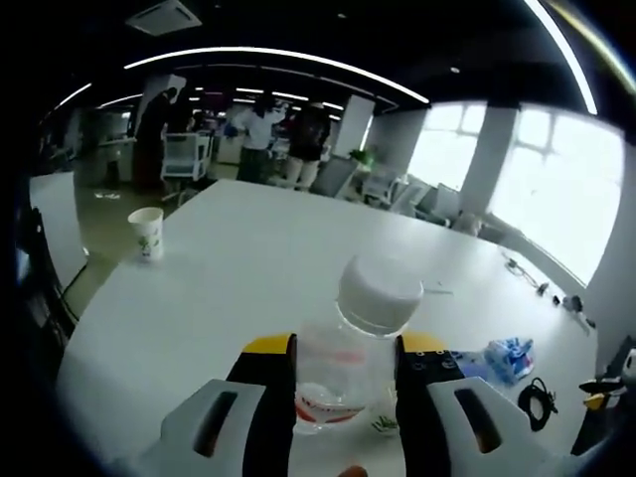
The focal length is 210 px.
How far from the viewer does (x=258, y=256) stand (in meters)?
0.388

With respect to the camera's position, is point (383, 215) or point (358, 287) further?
point (383, 215)

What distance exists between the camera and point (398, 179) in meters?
3.133

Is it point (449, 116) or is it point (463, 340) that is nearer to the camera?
point (463, 340)

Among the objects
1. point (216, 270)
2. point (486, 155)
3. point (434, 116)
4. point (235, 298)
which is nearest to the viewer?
point (235, 298)

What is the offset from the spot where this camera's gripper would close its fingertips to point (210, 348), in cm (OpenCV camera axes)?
(-14.7, 7.1, 6.8)

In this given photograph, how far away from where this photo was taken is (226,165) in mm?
4109

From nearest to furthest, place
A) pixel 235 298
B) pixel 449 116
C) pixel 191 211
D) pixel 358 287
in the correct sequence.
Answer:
pixel 358 287, pixel 235 298, pixel 191 211, pixel 449 116

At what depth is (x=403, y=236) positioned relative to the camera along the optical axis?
748 mm

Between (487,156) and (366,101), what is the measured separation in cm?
377.4

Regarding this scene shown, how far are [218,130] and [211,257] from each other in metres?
3.126

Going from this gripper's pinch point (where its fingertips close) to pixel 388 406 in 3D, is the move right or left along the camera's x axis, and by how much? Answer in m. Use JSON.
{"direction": "right", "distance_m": 0.059}

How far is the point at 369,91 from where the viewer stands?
4.195 metres

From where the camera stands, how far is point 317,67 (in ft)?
11.140

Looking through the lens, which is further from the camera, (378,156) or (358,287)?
(378,156)

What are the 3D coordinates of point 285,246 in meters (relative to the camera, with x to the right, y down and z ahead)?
(-0.114, 0.004, 0.451)

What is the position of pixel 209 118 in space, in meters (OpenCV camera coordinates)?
(-1.893, -1.859, 2.255)

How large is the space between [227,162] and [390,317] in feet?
17.154

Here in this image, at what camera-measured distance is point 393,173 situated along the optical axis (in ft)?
10.087

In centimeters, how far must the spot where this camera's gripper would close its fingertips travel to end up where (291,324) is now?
16.9

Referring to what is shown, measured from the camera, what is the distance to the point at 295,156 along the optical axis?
239.7 centimetres

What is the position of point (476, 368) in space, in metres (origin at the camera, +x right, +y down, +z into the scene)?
(0.224, 0.199, 0.243)

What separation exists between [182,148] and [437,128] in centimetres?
423.0

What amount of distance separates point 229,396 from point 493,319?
0.569 m

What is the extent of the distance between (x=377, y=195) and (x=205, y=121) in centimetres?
292.2

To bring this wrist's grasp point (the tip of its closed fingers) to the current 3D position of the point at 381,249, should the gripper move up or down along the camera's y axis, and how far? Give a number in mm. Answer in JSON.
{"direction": "up", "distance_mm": 37}

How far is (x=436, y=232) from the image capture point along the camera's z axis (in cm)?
96.2
